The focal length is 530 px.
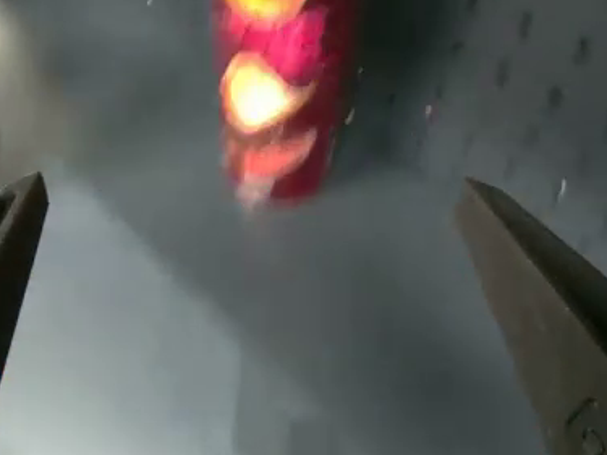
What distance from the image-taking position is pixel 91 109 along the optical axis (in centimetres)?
37.9

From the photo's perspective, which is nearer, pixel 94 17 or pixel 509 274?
pixel 509 274

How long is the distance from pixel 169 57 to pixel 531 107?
269 millimetres

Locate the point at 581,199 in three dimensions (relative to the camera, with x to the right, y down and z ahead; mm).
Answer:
(139, -14, 294)

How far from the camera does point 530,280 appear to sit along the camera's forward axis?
0.102 metres

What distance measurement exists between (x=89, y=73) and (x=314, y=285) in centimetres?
25.1

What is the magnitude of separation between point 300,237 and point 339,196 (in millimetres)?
40

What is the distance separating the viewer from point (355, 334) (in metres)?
0.299

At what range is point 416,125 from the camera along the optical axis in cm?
33.3

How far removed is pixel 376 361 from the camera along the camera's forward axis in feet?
0.955

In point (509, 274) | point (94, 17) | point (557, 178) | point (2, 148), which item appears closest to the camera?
point (509, 274)

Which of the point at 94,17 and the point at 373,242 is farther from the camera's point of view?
the point at 94,17

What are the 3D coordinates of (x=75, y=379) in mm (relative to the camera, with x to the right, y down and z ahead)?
(-121, 82, 270)

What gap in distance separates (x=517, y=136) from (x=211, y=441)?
0.220m

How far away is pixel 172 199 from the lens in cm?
33.9

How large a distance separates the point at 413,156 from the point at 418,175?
1.5cm

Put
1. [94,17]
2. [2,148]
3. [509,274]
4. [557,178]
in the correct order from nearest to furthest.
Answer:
[509,274] → [557,178] → [2,148] → [94,17]

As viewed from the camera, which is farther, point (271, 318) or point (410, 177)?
point (410, 177)

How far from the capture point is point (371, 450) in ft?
0.872

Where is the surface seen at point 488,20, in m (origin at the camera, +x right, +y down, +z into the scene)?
(0.085, -0.097, 0.260)

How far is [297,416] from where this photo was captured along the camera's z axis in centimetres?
27.2

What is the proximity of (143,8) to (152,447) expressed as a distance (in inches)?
14.08

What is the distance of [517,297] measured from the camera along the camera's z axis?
0.348 ft
